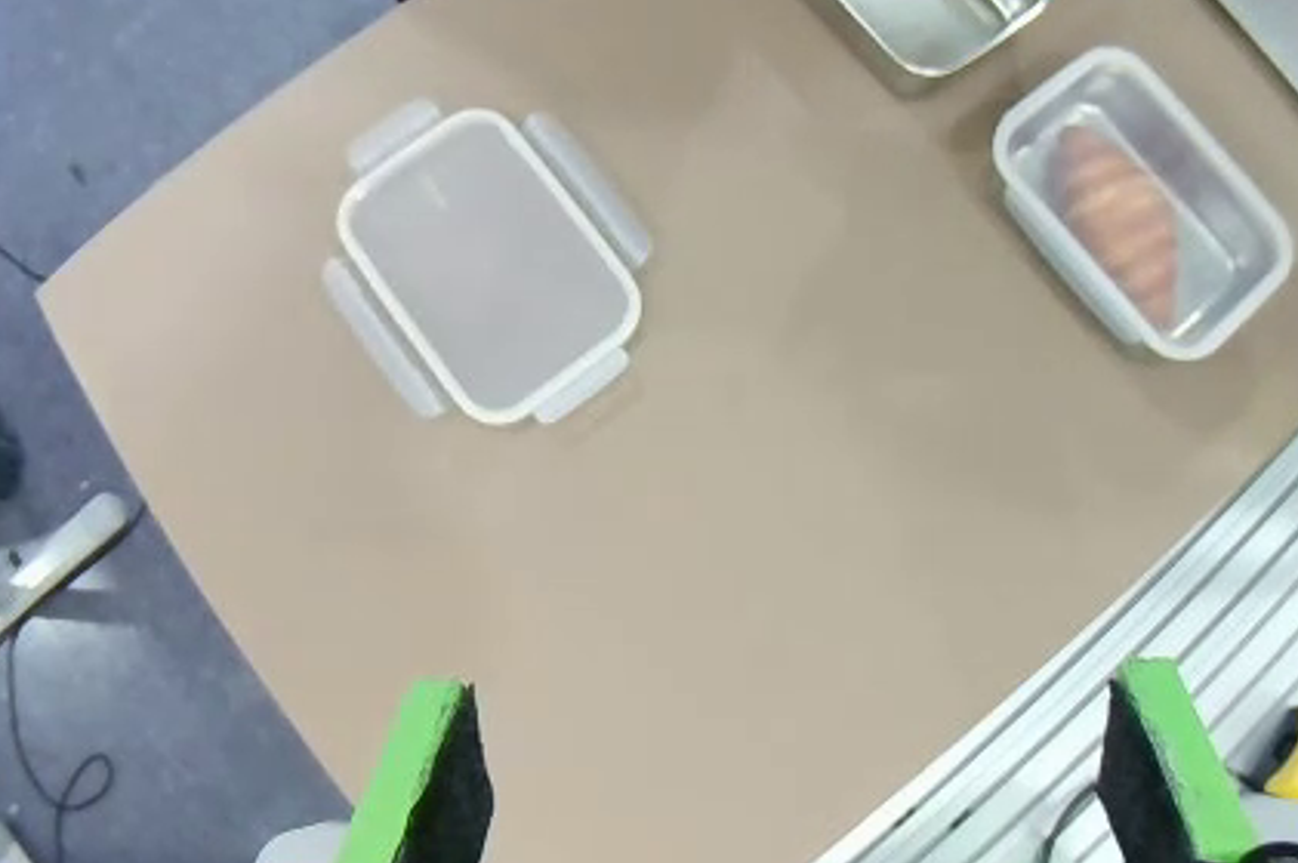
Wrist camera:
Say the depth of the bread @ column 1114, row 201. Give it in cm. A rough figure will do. It's 70 centimeters away.
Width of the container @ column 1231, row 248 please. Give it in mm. About 194 millimeters across.
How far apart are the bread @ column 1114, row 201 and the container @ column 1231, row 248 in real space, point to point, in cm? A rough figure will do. About 9 centimeters.
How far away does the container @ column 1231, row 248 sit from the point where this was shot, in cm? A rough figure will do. Roughly 70 centimeters from the viewpoint.
